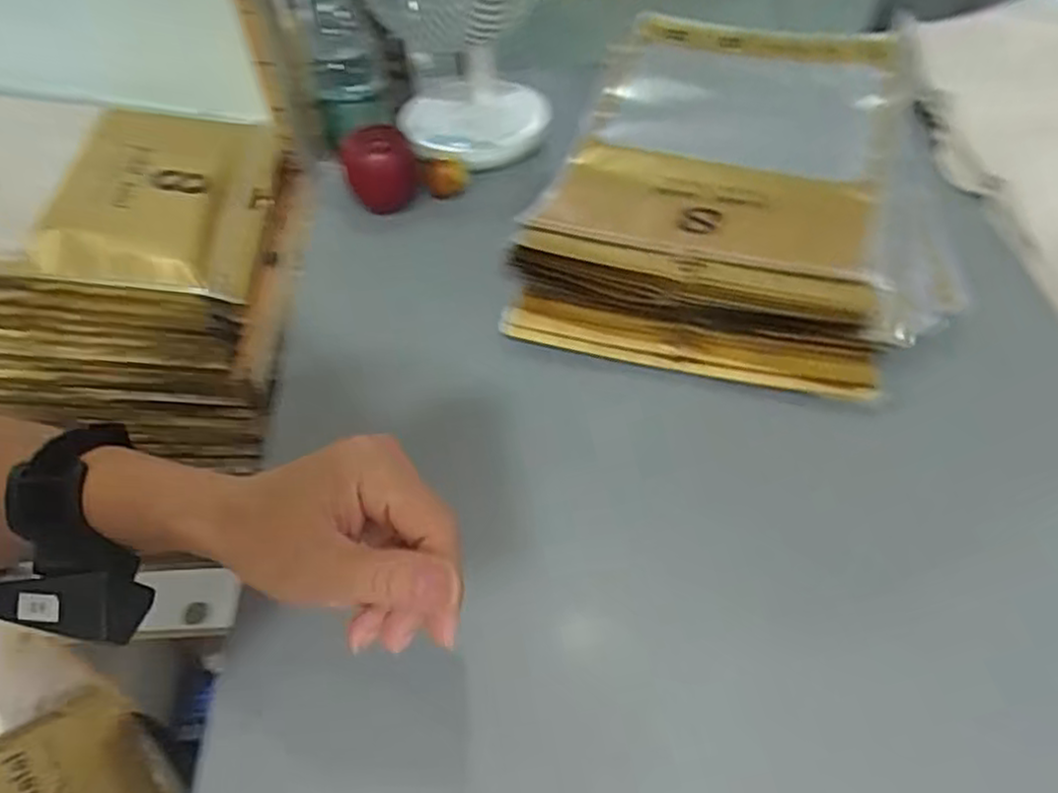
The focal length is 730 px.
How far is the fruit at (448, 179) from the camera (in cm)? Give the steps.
Opposite edges: (422, 179), (469, 179)
True span ~ 4.2 cm
Apparent span = 469 - 422 = 47 px
Distance from the camera = focal length * true span / apparent span = 730 * 4.2 / 47 = 65.2 cm
